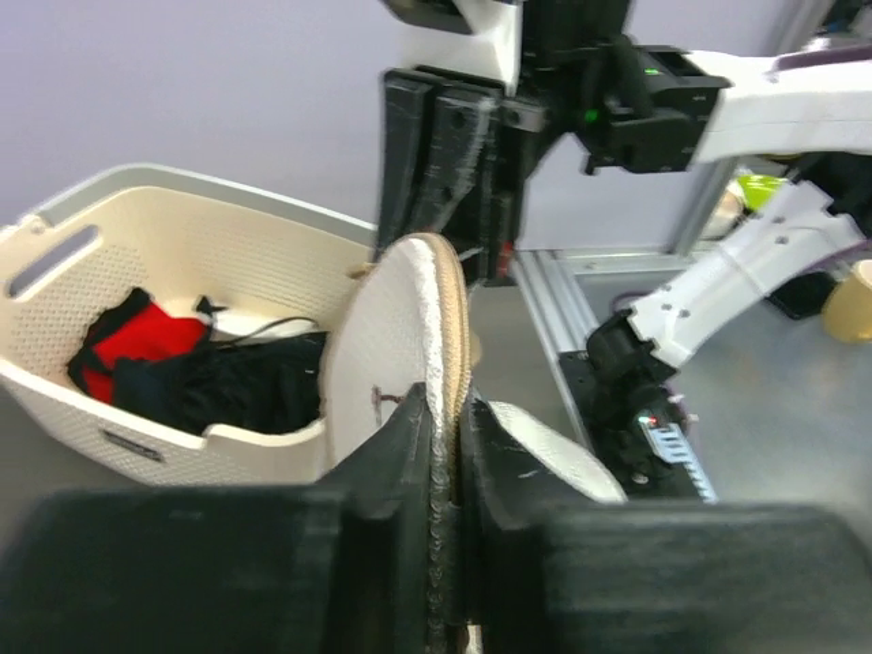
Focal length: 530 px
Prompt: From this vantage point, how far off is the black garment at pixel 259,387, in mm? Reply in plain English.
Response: 524 millimeters, roughly.

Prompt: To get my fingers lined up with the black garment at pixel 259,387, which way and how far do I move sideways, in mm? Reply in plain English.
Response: 184 millimeters left to line up with the black garment at pixel 259,387.

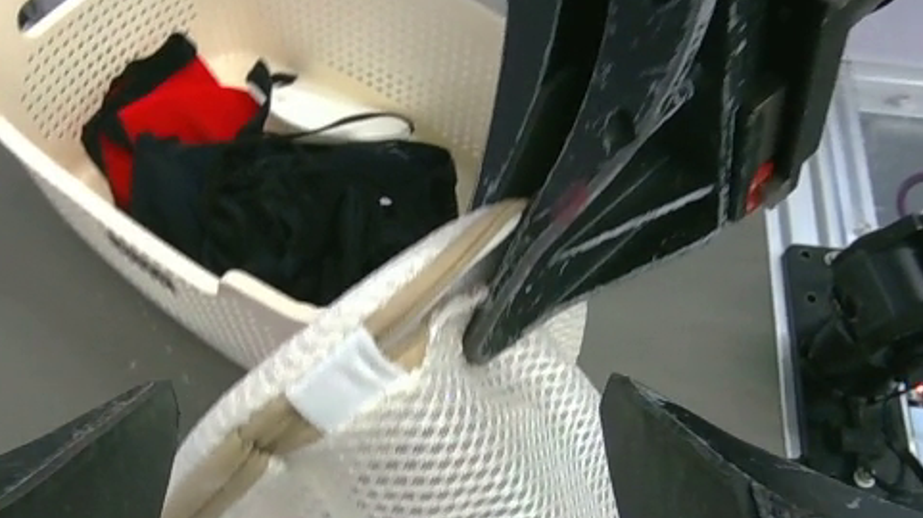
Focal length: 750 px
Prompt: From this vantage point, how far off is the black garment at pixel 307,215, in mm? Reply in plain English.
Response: 520 millimeters, roughly.

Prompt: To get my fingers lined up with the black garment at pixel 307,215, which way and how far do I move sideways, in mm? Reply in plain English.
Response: 54 millimeters left to line up with the black garment at pixel 307,215.

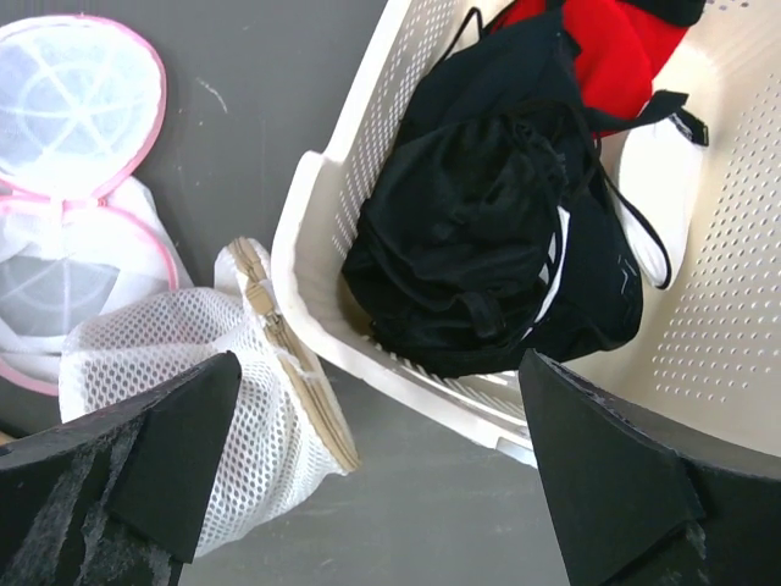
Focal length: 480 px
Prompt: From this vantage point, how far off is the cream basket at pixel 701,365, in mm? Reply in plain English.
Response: 300 millimeters, roughly.

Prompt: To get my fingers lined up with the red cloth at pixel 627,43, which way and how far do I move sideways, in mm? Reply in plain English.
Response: 174 millimeters right to line up with the red cloth at pixel 627,43.

